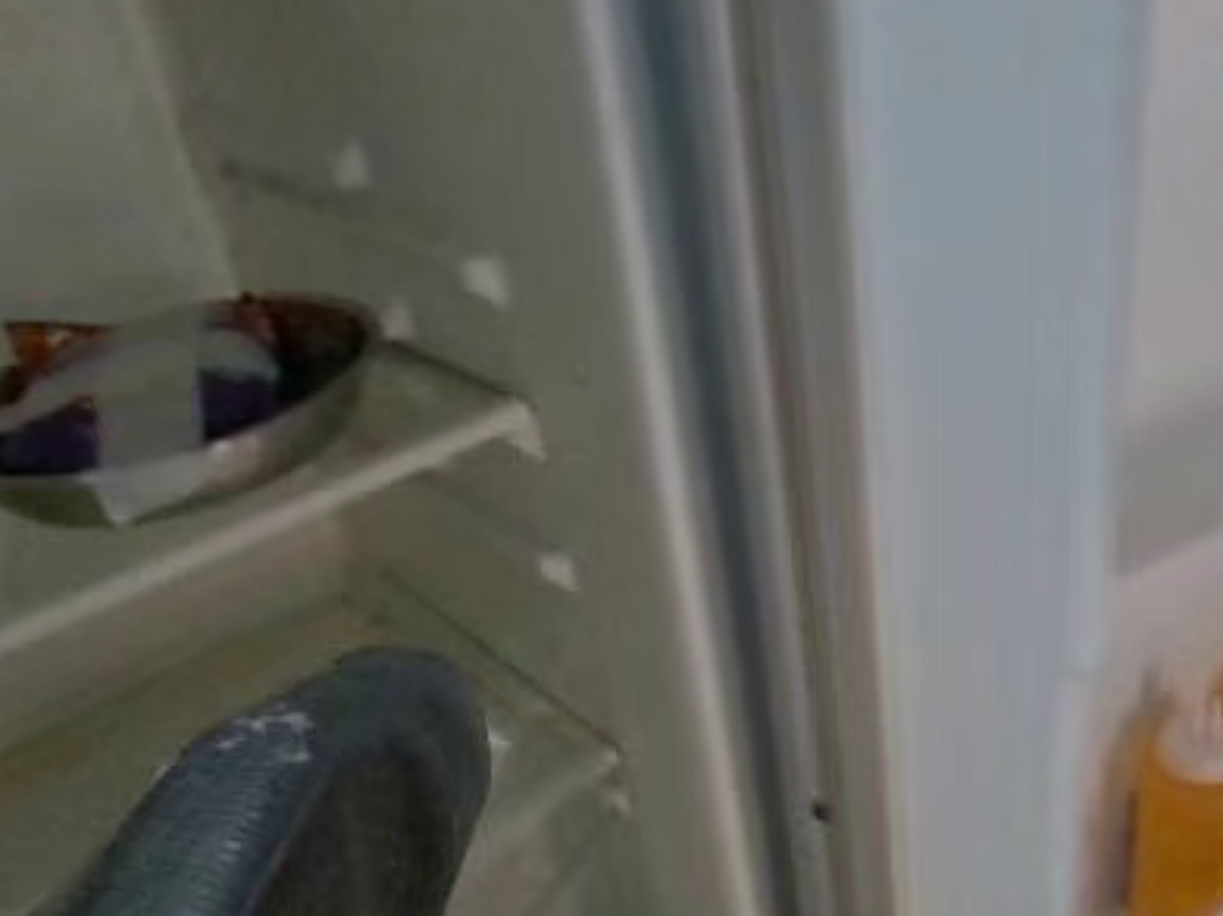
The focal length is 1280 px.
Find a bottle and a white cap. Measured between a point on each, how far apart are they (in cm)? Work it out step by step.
Bottle: pixel (1190, 814), depth ≈ 59.1 cm
White cap: pixel (1199, 742), depth ≈ 58.7 cm
Difference in the image plane ≈ 3.4 cm
Depth difference = 59.1 − 58.7 = 0.4 cm
Total distance = √(difference in the image plane² + depth difference²) = √(3.4² + 0.4²) = 3.4 cm
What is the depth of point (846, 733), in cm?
49.4
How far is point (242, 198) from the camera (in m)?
0.56
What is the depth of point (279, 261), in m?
0.56
